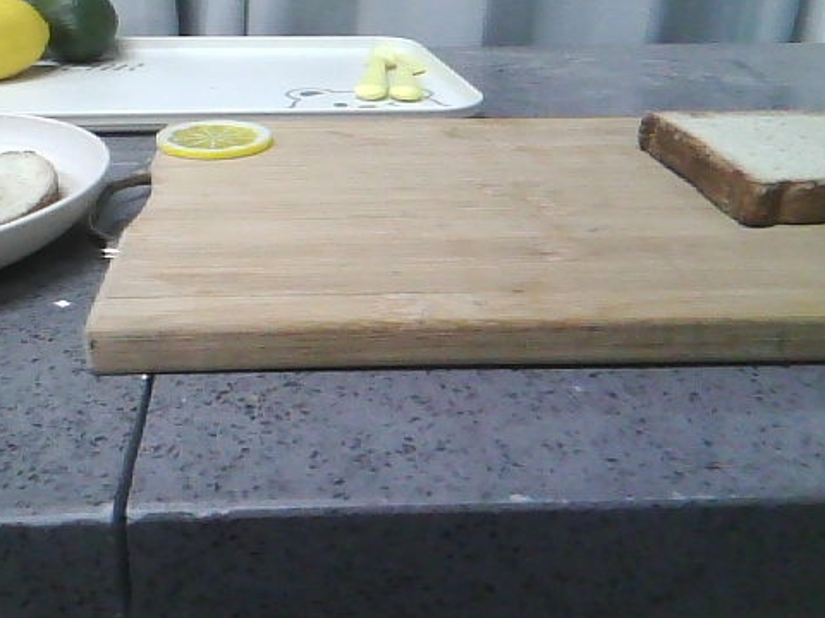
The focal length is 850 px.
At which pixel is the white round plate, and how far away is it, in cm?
(79, 163), 39.4 cm
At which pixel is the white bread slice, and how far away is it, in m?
(755, 184), 0.320 m
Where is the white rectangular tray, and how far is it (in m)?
(358, 88), 0.570 m
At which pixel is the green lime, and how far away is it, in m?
(83, 23), 0.656 m
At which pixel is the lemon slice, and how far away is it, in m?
(251, 139), 0.412 m
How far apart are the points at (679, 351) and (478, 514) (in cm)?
9.7
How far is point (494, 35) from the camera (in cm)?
82.9
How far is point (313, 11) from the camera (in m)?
0.818
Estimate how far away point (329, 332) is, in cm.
25.6
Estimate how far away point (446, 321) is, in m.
0.256
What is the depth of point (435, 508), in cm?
20.8
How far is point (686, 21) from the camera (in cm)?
89.7
